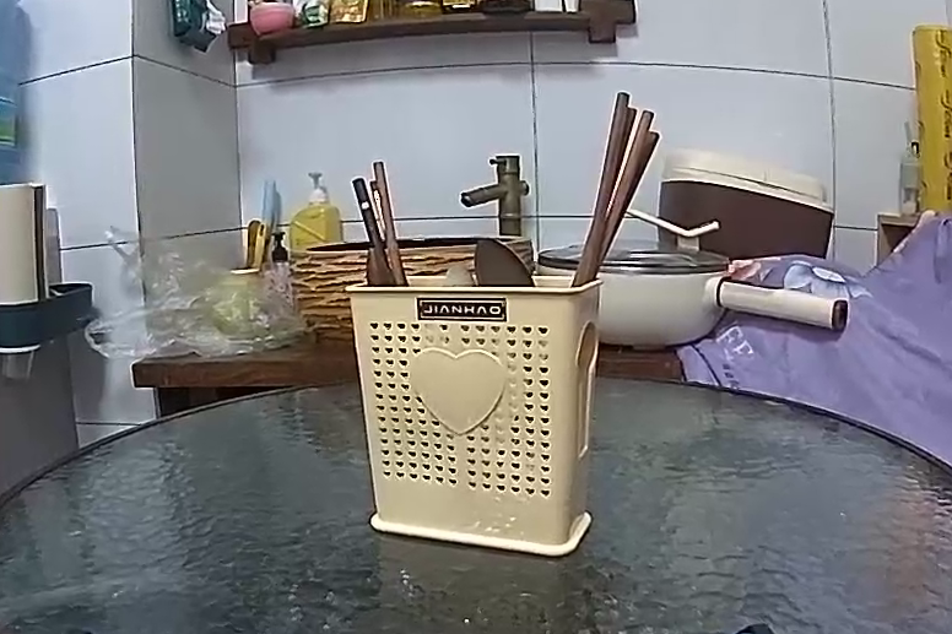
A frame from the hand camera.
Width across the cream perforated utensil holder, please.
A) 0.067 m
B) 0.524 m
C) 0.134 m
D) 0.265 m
C) 0.134 m
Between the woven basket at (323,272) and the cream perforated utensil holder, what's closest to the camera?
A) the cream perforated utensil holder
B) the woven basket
A) the cream perforated utensil holder
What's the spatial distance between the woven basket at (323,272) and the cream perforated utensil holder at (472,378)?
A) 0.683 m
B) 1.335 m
A) 0.683 m
